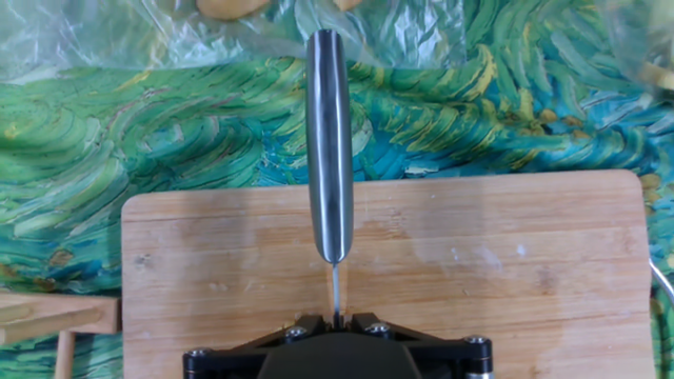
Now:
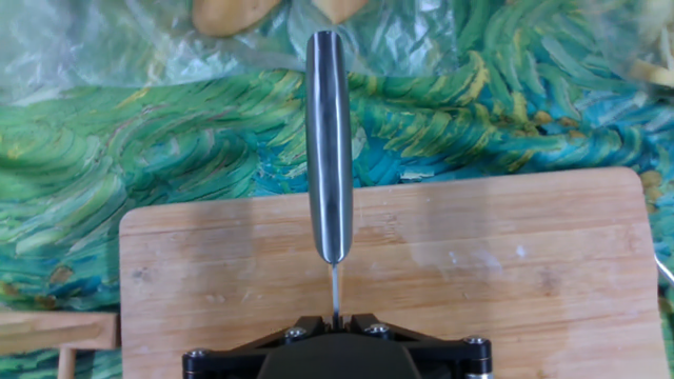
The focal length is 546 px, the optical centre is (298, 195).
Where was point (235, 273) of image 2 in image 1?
[238, 263]
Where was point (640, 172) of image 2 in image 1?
[640, 174]
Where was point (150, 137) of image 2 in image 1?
[152, 122]
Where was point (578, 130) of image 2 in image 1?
[582, 129]
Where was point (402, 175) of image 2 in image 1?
[407, 169]
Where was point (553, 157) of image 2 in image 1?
[557, 157]
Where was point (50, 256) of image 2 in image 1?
[49, 239]
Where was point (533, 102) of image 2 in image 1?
[539, 100]
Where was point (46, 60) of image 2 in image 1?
[44, 38]
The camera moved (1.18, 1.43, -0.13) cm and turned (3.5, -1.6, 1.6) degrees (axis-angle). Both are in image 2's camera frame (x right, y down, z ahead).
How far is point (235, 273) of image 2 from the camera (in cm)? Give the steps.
Same point in image 1: (238, 263)
Lens distortion: small
With the camera's turn undone = (238, 263) rotated by (-3.5, 1.6, -1.6) degrees = (255, 298)
Disparity in y = 298 - 273 = 25 px
Pixels from centre = 298 - 195 = 103 px
Depth = (focal length * move down - pixels from centre * move ahead) / disparity = (546 * 1.43 - 103 * (-0.13)) / 25 = (780.78 - (-13.39)) / 25 = 794.17 / 25 = 31.8 cm
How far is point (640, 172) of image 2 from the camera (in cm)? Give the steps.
Same point in image 1: (640, 174)
Lens distortion: too large to triangulate
Estimated depth: about 31.6 cm
